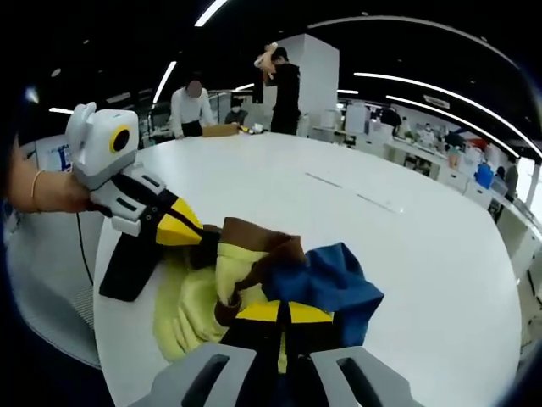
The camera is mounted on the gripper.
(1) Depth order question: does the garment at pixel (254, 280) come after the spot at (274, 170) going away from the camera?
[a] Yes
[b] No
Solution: b
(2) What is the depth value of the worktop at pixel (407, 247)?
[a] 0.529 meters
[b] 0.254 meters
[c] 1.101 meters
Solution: b
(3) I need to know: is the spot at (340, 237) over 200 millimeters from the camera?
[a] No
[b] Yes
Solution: b
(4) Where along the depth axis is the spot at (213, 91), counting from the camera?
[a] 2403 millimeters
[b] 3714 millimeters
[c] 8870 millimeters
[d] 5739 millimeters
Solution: b
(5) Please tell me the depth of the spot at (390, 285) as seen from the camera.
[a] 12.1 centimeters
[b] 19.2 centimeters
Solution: b
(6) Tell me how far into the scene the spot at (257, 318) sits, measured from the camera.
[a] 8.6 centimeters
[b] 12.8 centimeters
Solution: a
